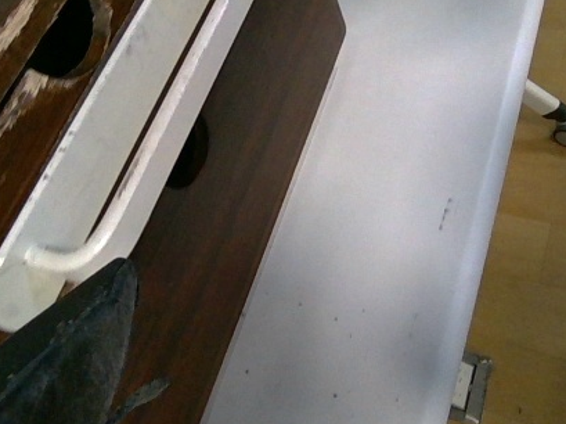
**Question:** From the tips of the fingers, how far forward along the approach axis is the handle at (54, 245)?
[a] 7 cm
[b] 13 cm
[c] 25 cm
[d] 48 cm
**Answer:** [a] 7 cm

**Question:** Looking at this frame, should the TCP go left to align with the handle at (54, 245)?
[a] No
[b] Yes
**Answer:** [b] Yes

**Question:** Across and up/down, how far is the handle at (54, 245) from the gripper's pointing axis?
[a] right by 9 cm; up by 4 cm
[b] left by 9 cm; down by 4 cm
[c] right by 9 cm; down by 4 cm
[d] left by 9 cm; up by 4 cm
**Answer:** [b] left by 9 cm; down by 4 cm

